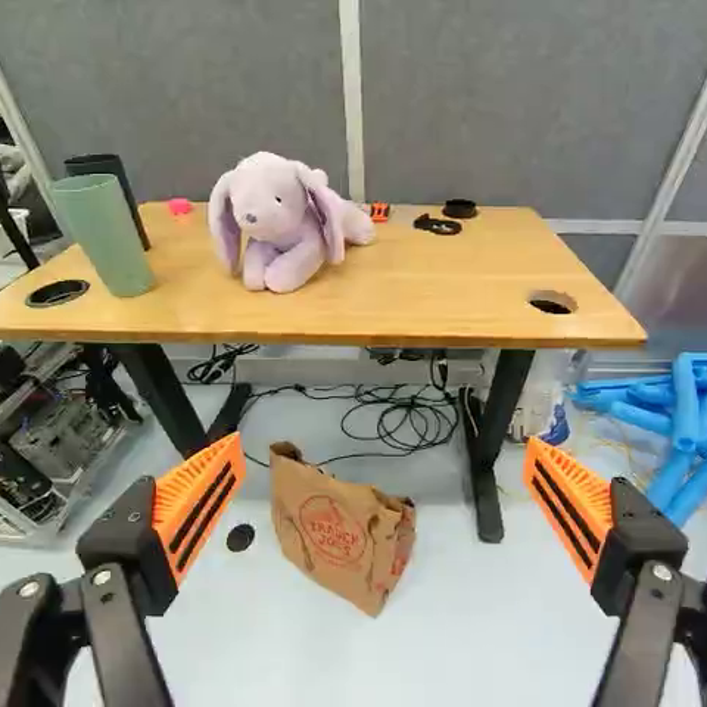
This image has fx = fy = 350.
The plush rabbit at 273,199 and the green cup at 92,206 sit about 239 millimeters from each other.
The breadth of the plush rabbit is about 206 millimeters.
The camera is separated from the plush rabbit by 500 millimeters.
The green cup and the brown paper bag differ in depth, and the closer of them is the green cup.
